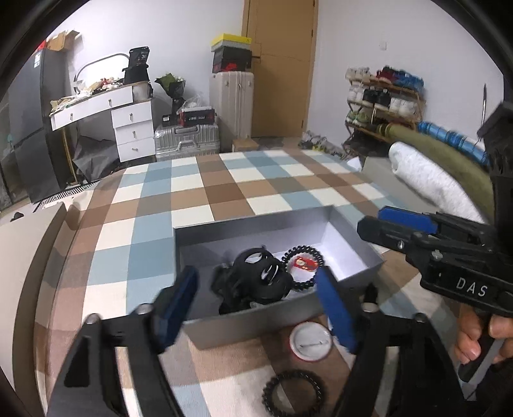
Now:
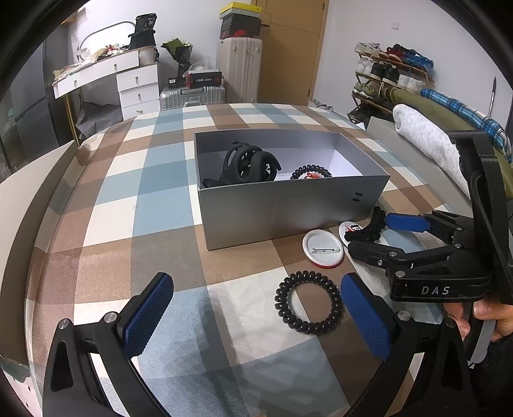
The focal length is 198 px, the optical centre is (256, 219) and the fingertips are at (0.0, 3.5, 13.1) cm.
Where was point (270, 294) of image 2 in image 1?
[257, 393]
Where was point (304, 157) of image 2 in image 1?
[295, 235]
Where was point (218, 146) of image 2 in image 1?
[202, 238]
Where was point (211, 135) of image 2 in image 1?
[192, 229]
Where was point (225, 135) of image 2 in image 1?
[210, 228]
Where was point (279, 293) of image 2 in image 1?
[265, 391]
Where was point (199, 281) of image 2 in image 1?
[192, 380]
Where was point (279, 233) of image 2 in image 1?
[267, 331]
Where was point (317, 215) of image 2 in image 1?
[307, 311]
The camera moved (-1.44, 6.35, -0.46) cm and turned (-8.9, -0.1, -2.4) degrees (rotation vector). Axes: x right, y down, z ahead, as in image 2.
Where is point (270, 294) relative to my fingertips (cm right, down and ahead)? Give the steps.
Match in image 1: (257, 393)
Lens distortion: too large to triangulate
Depth ≈ 14.0 cm
Right of the camera ≈ 1.0 cm
Down from the camera ≈ 5.6 cm
From the fingertips = (right, down, depth) - fingertips = (1.0, 5.6, 14.0) - (0.0, 3.5, 13.1) = (1.0, 2.1, 0.9) cm
Would closing now pinch that exact spot? no
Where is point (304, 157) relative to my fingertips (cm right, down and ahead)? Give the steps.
Match in image 1: (295, 235)
Lens distortion: too large to triangulate
Depth ≈ 23.5 cm
Right of the camera ≈ 6.0 cm
Down from the camera ≈ -7.8 cm
From the fingertips = (right, down, depth) - fingertips = (6.0, -7.8, 23.5) - (0.0, 3.5, 13.1) = (6.0, -11.3, 10.4) cm
Would closing now pinch that exact spot? no
